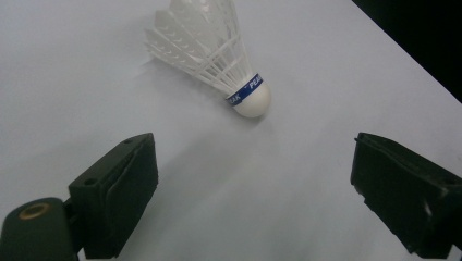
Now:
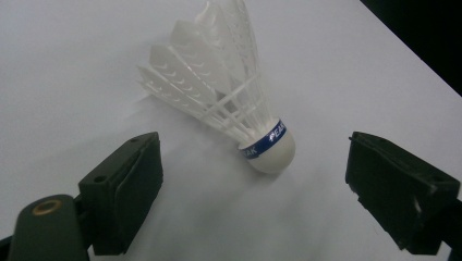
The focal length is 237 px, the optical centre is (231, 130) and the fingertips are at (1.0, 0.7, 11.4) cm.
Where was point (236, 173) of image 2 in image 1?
[225, 120]
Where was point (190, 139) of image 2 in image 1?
[186, 94]
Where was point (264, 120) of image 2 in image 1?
[245, 73]
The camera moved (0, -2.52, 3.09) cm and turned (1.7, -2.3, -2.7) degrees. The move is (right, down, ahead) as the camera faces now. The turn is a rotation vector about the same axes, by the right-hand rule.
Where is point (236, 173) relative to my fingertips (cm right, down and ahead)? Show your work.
Same point in image 1: (225, 120)
Lens distortion: small
Without the rotation = (225, 120) rotated by (-1.7, 2.3, 2.7) degrees = (235, 127)
Parallax in y = 127 − 173 = -46 px
Pixels from centre = 127 − 130 = -3 px
Depth = (focal length × move down − pixels from centre × move ahead) / parallax = (237 × (-2.52) − (-3) × 3.09) / (-46) = (-597.24 − (-9.27)) / (-46) = -587.97 / (-46) = 12.8 cm
Right of the camera = (x − centre x) × depth / focal length = (236 − 231) × 12.8 / 237 = 0.3 cm
Down from the camera = (y − centre y) × depth / focal length = (173 − 130) × 12.8 / 237 = 2.3 cm
From the fingertips = (right, down, depth) − fingertips = (0.3, 2.3, 12.8) − (1.0, 0.7, 11.4) = (-0.7, 1.6, 1.4) cm
Would closing now pinch that exact spot? no
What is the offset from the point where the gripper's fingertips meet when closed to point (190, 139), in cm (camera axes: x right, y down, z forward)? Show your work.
Same point in image 1: (186, 94)
Lens distortion: small
Without the rotation = (186, 94) rotated by (-1.7, 2.3, 2.7) degrees = (198, 100)
Parallax in y = 100 − 139 = -39 px
Pixels from centre = 100 − 130 = -30 px
Depth = (focal length × move down − pixels from centre × move ahead) / parallax = (237 × (-2.52) − (-30) × 3.09) / (-39) = (-597.24 − (-92.7)) / (-39) = -504.54 / (-39) = 12.9 cm
Right of the camera = (x − centre x) × depth / focal length = (190 − 231) × 12.9 / 237 = -2.2 cm
Down from the camera = (y − centre y) × depth / focal length = (139 − 130) × 12.9 / 237 = 0.5 cm
From the fingertips = (right, down, depth) − fingertips = (-2.2, 0.5, 12.9) − (1.0, 0.7, 11.4) = (-3.2, -0.2, 1.5) cm
Would closing now pinch that exact spot? no
